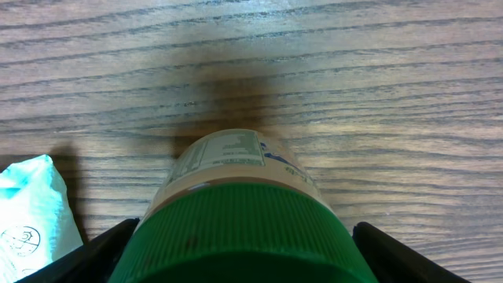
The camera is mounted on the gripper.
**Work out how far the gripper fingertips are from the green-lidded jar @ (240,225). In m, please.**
0.041 meters.

